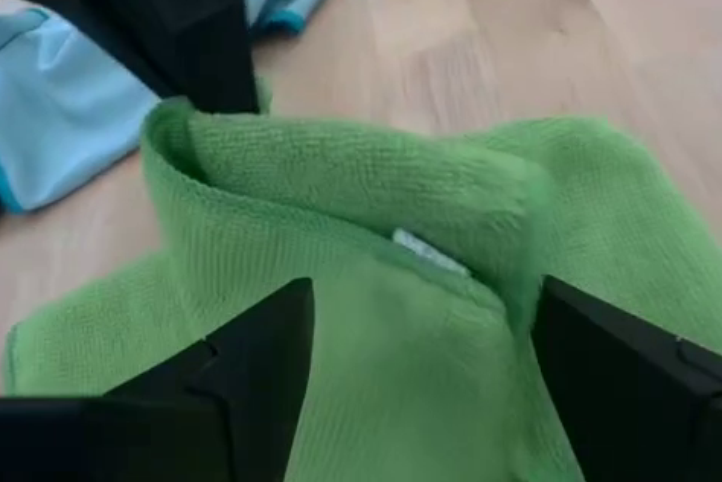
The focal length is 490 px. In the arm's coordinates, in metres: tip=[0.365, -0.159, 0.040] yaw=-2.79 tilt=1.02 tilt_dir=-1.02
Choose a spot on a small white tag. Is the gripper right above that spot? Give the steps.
Small white tag: at (405, 238)
Going straight down, the gripper lands at: (420, 299)
Offset right in the image ≈ -0.001 m
Offset up in the image ≈ 0.012 m
Image right, in the arm's axes = (cos(yaw), sin(yaw)) = (cos(-2.79), sin(-2.79)) = (-0.939, -0.344)
Image up, in the arm's axes = (-sin(yaw), cos(yaw)) = (0.344, -0.939)
Move = offset right · image right + offset up · image up = -0.001 · (-0.939, -0.344) + 0.012 · (0.344, -0.939) = (0.005, -0.011) m
Goal = tip + move = (0.365, -0.159) + (0.005, -0.011) = (0.370, -0.170) m
Length of the move = √(0.005² + (-0.011)²) = 0.012 m
Lined up (within 0.02 m)? 0.012 < 0.02, so yes
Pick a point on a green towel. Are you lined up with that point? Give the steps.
Green towel: at (538, 199)
Going straight down, the gripper lands at: (420, 299)
Offset right in the image ≈ 0.029 m
Offset up in the image ≈ 0.012 m
Image right, in the arm's axes = (cos(yaw), sin(yaw)) = (cos(-2.79), sin(-2.79)) = (-0.939, -0.344)
Image up, in the arm's axes = (-sin(yaw), cos(yaw)) = (0.344, -0.939)
Move = offset right · image right + offset up · image up = 0.029 · (-0.939, -0.344) + 0.012 · (0.344, -0.939) = (-0.023, -0.021) m
Goal = tip + move = (0.365, -0.159) + (-0.023, -0.021) = (0.342, -0.180) m
Length of the move = √((-0.023)² + (-0.021)²) = 0.031 m
Lined up (within 0.02 m)? 0.031 ≥ 0.02, so no
